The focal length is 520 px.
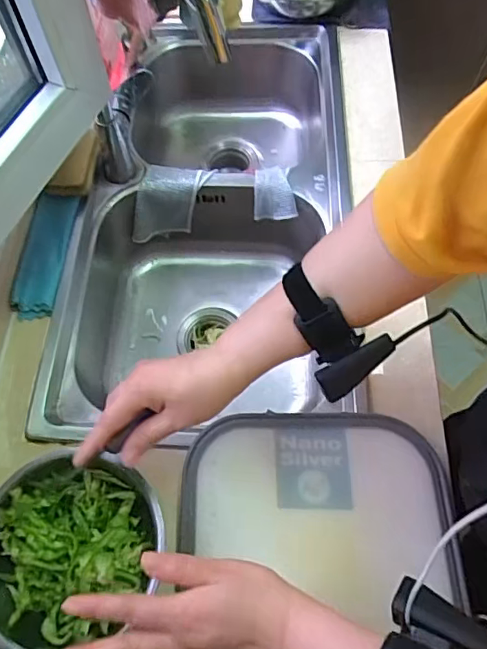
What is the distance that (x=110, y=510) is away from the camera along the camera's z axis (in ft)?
1.801

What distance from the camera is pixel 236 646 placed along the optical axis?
39.0 cm

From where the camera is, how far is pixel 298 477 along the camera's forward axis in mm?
576

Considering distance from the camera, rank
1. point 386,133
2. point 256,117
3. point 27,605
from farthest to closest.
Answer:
point 256,117 → point 386,133 → point 27,605

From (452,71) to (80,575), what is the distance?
133.1cm

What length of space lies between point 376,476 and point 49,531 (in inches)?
13.29

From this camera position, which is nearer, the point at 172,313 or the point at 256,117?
the point at 172,313

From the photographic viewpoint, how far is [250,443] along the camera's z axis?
59.1 cm

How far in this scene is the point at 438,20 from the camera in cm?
114.3

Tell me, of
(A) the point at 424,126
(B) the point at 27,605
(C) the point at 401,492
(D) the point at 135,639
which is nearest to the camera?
(D) the point at 135,639

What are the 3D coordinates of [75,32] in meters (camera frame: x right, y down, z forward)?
(-0.163, -0.283, 0.471)

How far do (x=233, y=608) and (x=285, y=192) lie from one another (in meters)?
0.557

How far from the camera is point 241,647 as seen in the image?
0.392 meters

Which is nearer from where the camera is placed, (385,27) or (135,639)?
(135,639)

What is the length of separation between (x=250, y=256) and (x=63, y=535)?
0.518 m

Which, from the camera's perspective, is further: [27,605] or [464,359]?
[464,359]

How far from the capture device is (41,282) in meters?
0.664

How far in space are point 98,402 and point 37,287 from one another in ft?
0.559

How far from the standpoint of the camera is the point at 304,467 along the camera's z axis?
0.579 metres

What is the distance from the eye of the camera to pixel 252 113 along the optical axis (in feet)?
3.200

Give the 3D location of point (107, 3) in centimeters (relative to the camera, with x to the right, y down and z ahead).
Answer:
(-13.2, -31.1, 47.1)

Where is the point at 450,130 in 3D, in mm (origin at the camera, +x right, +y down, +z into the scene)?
(135, -128, 341)

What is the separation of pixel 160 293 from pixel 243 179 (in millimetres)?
236
